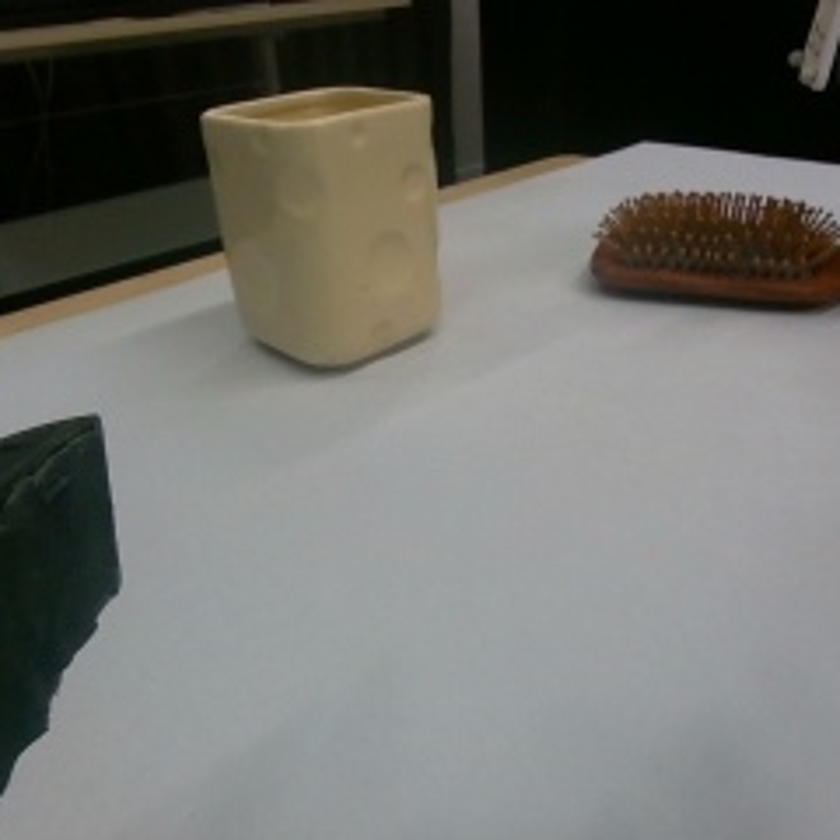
How broad is the cup? Round it. Tell me briefly.
Answer:
Looks like 4 inches.
